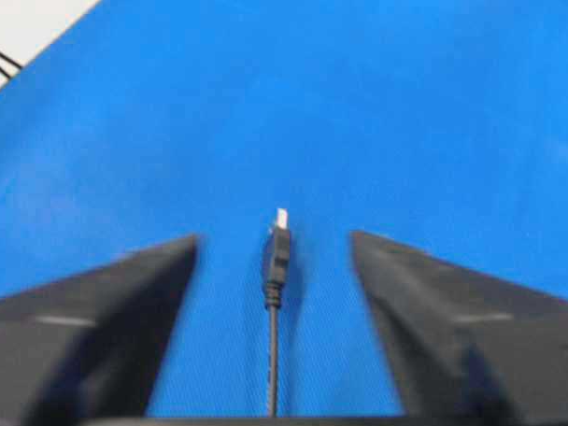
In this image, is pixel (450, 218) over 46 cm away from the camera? no
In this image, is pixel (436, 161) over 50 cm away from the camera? no
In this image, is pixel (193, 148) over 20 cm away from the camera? yes
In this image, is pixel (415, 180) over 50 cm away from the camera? no
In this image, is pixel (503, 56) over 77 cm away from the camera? no
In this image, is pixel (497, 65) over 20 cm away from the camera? yes
